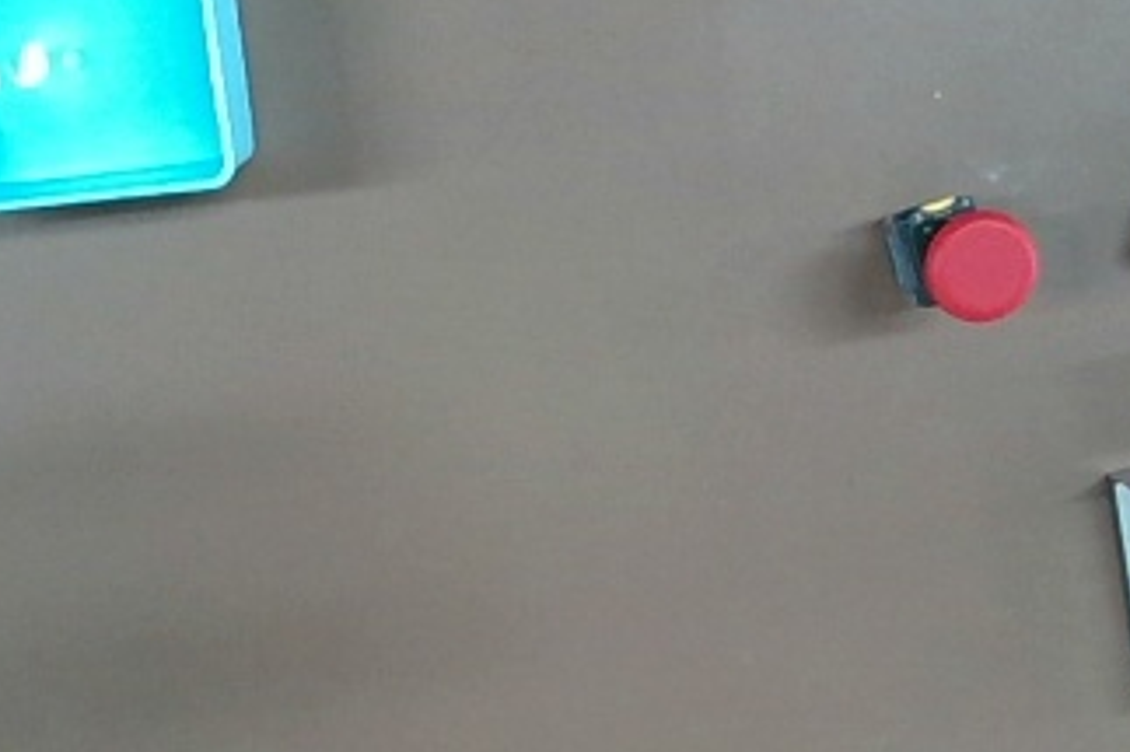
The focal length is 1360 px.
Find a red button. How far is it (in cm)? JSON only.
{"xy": [981, 264], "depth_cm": 46.5}
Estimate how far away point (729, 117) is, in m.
0.532
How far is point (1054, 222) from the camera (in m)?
0.537
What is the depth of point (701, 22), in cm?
52.5
